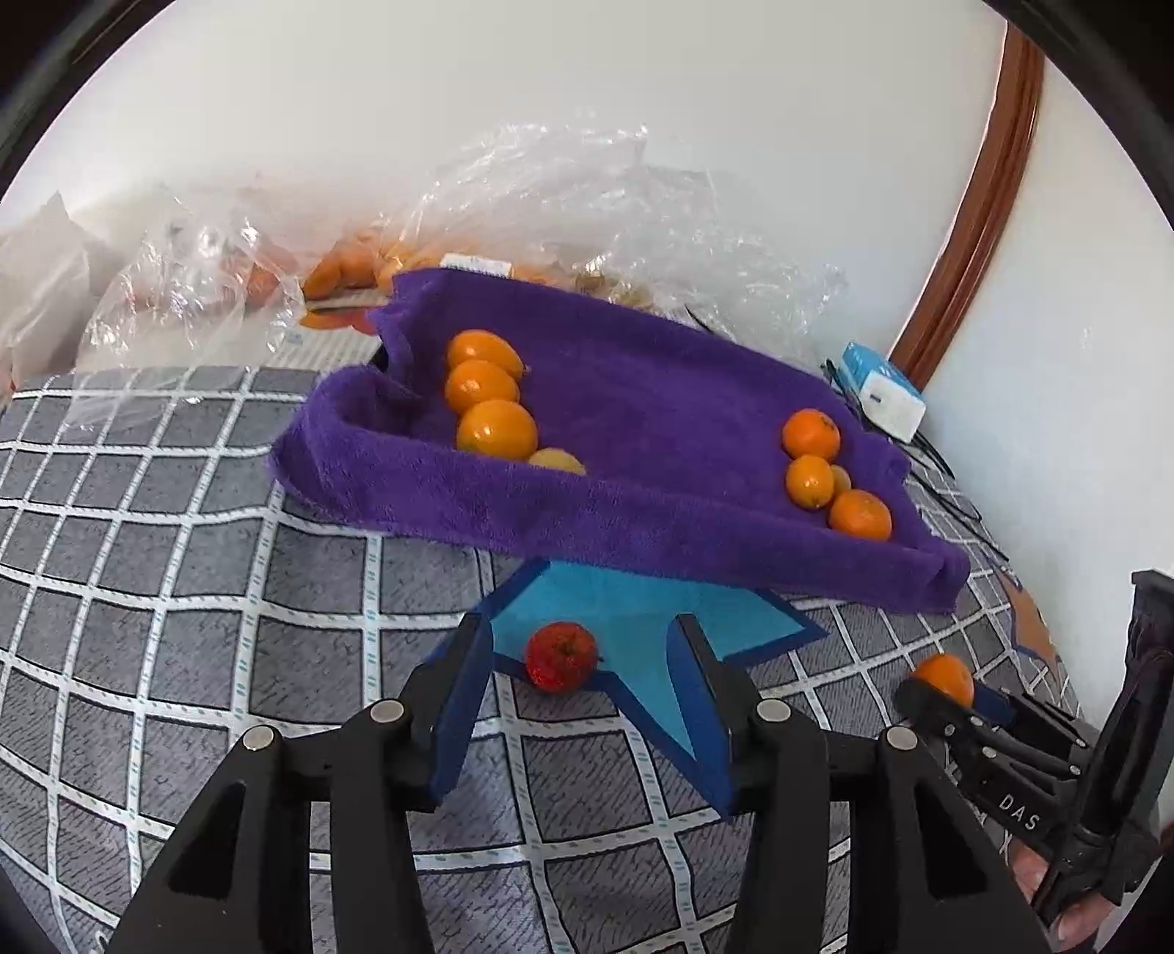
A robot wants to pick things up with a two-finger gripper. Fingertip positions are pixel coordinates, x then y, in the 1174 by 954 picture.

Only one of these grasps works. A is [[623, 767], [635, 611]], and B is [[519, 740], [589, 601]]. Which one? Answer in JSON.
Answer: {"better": "B", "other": "misses"}

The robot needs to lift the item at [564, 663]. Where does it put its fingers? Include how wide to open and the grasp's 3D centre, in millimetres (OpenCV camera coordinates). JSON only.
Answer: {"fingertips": [[548, 720], [562, 615]], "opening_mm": 39, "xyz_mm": [-8, 50, 138]}

